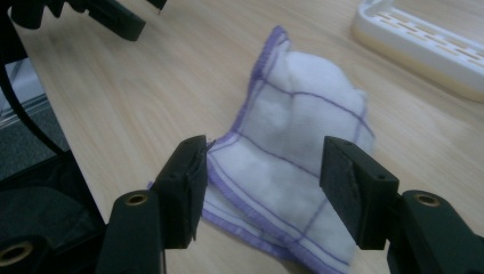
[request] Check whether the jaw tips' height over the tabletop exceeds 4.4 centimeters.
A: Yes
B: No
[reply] A: Yes
